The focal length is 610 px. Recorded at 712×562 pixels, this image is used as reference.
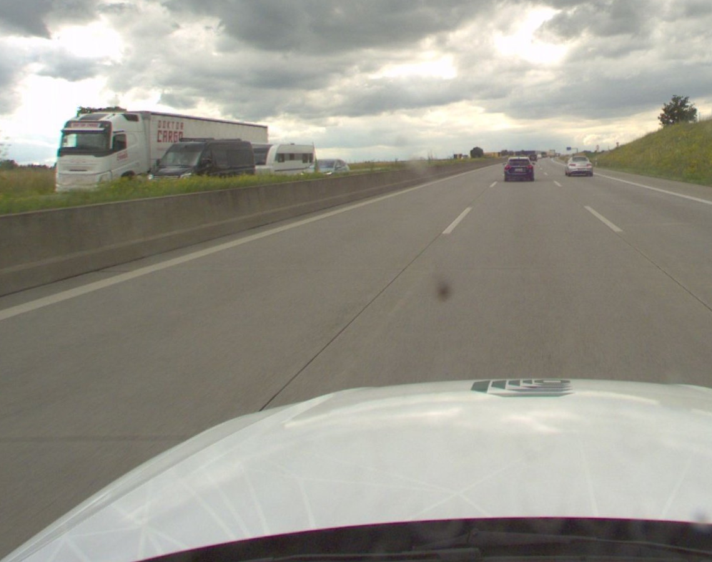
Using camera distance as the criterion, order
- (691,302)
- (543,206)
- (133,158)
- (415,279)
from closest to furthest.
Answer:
(691,302)
(415,279)
(543,206)
(133,158)

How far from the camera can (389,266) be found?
28.9 ft

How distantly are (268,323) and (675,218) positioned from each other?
410 inches

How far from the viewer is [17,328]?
6.71m

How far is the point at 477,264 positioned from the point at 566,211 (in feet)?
26.4

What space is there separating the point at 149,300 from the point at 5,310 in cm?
131

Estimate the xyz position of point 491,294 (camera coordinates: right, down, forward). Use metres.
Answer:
(1.48, 0.17, 6.65)

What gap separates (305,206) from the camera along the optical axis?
1762 centimetres

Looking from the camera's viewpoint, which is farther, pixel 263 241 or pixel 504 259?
pixel 263 241

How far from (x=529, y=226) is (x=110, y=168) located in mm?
23791

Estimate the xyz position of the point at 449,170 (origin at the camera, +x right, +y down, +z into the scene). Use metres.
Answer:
(7.62, -8.63, 48.72)

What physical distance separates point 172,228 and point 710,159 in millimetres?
38623

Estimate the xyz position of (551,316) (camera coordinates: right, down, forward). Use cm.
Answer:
(185, 37, 567)

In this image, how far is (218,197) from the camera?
1330 cm

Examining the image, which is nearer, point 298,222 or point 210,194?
point 210,194

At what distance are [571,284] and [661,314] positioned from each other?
1561 millimetres

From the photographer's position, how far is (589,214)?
47.2 feet

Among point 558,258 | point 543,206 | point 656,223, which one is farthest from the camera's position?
point 543,206

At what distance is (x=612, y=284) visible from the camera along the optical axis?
668cm

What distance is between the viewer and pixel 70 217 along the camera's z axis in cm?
950

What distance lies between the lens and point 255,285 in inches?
318

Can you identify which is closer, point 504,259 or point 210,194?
point 504,259

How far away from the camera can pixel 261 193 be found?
15.2 metres
